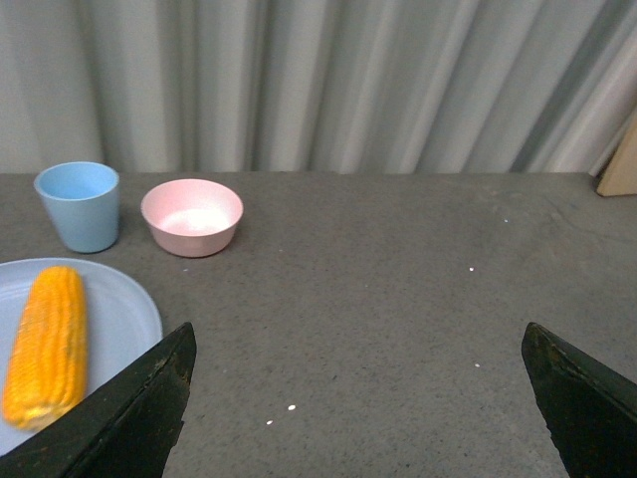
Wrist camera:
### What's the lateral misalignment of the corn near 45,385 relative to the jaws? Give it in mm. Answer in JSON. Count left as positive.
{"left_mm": 203}

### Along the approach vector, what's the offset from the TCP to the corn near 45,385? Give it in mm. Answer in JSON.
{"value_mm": 115}

